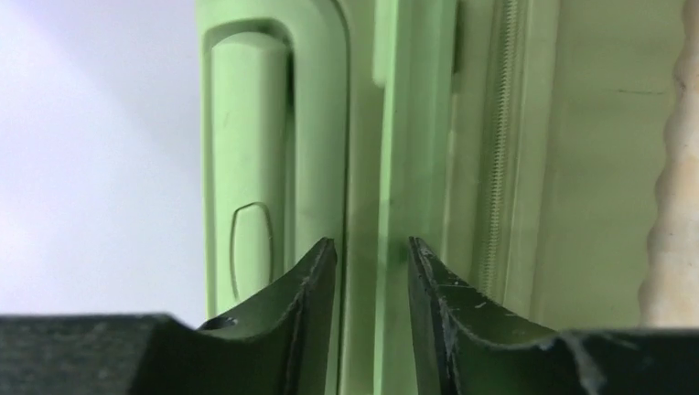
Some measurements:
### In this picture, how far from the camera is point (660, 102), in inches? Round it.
approx. 8 in

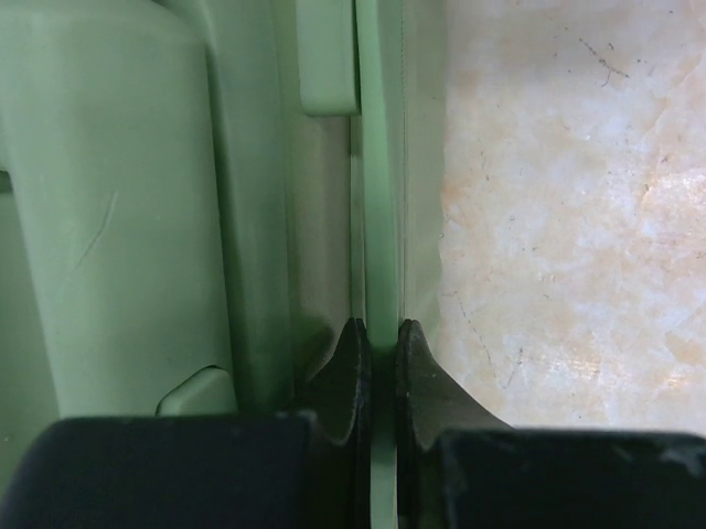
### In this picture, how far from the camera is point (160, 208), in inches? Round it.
approx. 3 in

